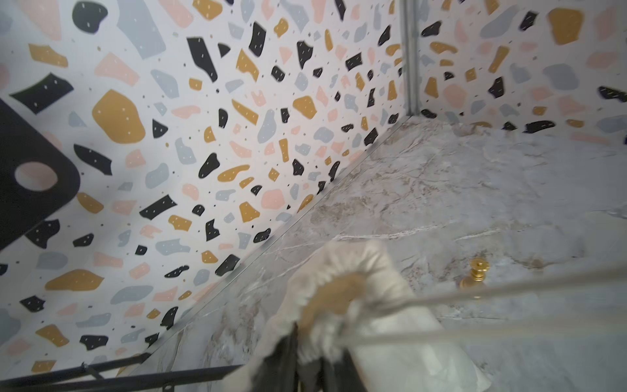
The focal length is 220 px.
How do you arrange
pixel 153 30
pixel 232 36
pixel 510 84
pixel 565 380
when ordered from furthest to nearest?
pixel 510 84
pixel 232 36
pixel 153 30
pixel 565 380

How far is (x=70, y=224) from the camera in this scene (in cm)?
32.6

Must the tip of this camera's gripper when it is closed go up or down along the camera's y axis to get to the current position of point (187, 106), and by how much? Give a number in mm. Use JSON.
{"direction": "up", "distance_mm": 200}

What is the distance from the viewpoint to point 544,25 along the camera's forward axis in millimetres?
401

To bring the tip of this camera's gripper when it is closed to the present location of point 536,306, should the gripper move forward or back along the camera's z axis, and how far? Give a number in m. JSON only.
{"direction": "forward", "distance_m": 0.183}

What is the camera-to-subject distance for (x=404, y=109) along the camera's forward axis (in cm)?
69.7

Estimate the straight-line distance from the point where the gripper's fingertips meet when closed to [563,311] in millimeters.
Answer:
360

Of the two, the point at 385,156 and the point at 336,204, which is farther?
the point at 385,156

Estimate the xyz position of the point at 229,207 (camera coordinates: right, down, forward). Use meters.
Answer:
(-0.172, 0.008, 0.467)

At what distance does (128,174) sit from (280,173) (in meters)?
0.274

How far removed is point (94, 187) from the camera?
32.8 centimetres

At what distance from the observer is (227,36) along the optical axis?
359 mm

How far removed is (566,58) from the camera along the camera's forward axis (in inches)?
15.93

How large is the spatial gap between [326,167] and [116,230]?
450 millimetres

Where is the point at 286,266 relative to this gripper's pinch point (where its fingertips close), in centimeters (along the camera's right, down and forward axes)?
(-4.9, 7.1, 35.7)

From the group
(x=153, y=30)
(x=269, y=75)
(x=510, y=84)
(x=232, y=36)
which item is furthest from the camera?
(x=510, y=84)

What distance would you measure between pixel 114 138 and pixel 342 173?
0.481 m

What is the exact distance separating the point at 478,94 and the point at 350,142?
326 mm

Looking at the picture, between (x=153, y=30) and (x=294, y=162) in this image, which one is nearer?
(x=153, y=30)

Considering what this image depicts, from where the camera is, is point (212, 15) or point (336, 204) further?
point (336, 204)

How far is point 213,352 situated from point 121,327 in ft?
0.648

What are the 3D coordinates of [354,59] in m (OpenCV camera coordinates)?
(0.107, -0.320, 0.520)

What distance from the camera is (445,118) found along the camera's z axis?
2.096ft

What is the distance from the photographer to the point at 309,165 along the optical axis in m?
0.554

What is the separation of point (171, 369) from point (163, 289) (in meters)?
0.137

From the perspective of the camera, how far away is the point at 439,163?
49.0cm

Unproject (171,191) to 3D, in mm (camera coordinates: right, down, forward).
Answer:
(-247, -20, 393)
